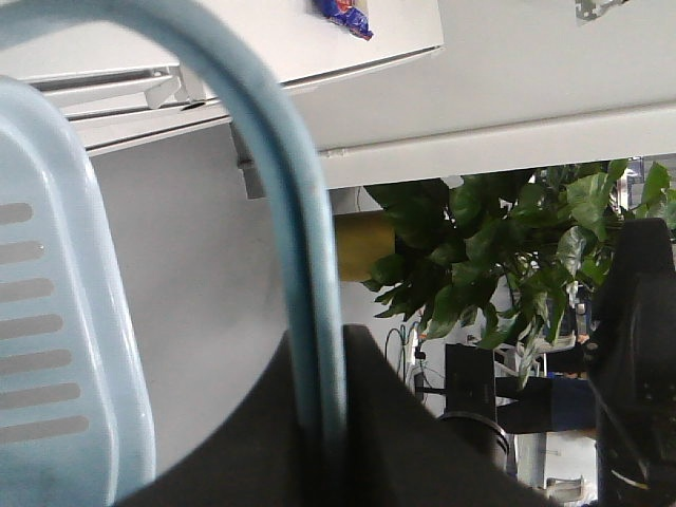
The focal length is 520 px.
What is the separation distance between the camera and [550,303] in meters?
1.685

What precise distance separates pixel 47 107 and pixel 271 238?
1446 mm

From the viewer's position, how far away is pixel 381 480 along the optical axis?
63mm

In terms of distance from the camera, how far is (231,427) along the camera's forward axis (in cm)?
7.7

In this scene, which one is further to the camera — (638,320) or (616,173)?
(616,173)

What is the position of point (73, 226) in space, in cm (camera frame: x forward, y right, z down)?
(22.1, -10.6, -0.3)

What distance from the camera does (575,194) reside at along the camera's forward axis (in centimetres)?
140.1

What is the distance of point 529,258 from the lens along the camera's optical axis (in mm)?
1778

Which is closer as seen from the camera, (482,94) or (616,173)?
(482,94)

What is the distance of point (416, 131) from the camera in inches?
51.41

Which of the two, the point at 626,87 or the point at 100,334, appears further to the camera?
the point at 626,87

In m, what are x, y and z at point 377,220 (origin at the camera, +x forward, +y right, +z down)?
(1.861, 0.182, -0.047)

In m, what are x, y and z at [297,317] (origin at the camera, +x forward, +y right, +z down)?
(0.088, -0.005, 0.014)

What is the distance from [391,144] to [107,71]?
106.4cm

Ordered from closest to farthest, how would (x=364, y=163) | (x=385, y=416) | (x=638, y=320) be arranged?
(x=385, y=416) < (x=638, y=320) < (x=364, y=163)

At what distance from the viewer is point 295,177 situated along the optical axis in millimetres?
81

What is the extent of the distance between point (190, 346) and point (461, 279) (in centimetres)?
83.8

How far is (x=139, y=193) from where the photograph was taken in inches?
49.08

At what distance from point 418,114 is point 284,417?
4.143 feet

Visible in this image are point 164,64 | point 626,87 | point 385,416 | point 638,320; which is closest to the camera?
point 385,416

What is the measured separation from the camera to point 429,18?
1018 mm

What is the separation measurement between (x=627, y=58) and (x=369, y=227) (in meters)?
0.978

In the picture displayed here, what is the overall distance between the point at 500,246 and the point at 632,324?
55.37 inches
